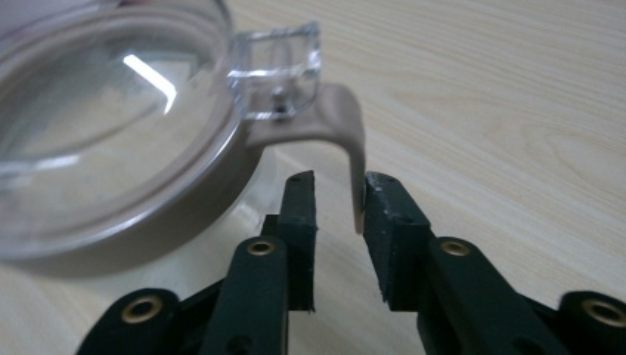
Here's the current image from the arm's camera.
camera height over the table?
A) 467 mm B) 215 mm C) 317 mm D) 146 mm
D
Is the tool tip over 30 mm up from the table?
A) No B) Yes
B
